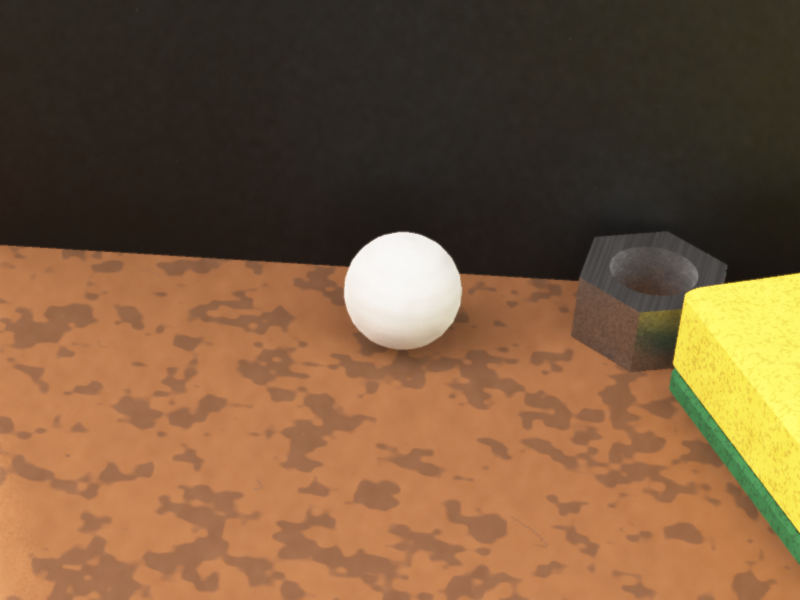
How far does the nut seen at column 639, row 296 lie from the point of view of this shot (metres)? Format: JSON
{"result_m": 0.653}
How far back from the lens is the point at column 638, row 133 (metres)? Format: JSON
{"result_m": 0.664}
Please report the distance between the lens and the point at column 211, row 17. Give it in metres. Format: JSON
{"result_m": 0.644}
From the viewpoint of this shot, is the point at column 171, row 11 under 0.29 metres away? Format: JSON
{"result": false}
